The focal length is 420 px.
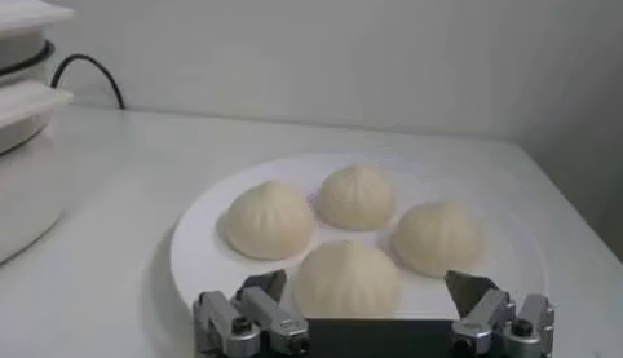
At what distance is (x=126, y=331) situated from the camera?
1.097ft

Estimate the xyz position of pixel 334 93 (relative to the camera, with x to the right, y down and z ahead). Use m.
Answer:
(0.033, -0.121, 0.599)

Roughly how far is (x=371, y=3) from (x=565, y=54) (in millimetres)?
265

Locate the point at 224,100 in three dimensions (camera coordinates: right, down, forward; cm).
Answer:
(-12.5, -11.5, 62.8)

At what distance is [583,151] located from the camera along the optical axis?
22.95 inches

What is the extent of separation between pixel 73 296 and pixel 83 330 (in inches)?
1.59

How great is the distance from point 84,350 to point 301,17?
443 mm

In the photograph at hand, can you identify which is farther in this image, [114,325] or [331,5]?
[331,5]

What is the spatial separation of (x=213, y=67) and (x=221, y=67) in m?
0.011

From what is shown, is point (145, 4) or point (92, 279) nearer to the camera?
point (92, 279)

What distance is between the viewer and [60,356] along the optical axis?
0.309 metres

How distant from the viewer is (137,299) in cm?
36.5

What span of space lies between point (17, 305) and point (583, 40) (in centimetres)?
66.6

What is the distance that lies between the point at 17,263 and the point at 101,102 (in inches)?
13.36

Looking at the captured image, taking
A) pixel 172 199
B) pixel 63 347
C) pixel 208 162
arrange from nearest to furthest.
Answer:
pixel 63 347 < pixel 172 199 < pixel 208 162

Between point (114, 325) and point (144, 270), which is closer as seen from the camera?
point (114, 325)

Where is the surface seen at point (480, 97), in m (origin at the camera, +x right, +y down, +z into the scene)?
(0.235, -0.113, 0.570)

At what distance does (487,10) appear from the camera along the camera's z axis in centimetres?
52.3

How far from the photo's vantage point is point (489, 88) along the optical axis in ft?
1.847

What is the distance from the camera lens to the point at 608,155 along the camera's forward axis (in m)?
0.580

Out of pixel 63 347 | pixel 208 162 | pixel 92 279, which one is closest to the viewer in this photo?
pixel 63 347

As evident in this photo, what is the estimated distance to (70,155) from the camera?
56.5 cm

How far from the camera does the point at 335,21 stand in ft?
1.826
